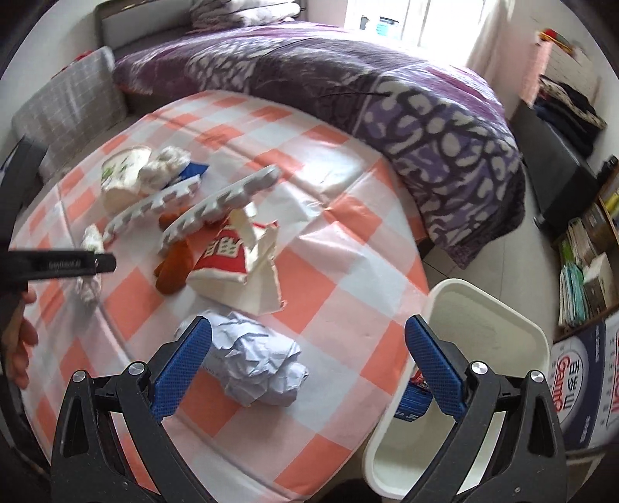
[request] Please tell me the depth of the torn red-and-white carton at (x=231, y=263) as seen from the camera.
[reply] about 15.0cm
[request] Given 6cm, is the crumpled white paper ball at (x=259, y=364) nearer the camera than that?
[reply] no
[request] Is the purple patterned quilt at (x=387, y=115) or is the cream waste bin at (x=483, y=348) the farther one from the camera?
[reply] the purple patterned quilt
